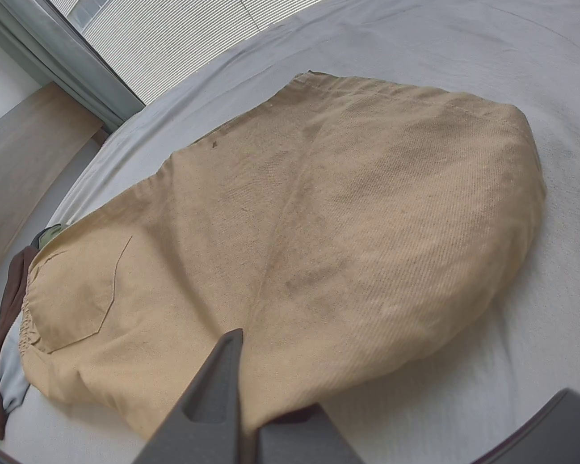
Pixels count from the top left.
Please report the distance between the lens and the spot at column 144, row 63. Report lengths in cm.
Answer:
Roughly 80.7 centimetres from the viewpoint.
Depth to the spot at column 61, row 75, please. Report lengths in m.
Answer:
0.620 metres.
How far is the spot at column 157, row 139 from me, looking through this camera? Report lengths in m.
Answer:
Close to 0.393 metres.
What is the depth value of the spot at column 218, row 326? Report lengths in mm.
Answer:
I'd say 105 millimetres.
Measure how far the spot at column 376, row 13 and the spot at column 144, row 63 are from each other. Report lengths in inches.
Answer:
About 43.1 inches, straight-line.
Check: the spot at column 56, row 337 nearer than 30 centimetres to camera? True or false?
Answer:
true
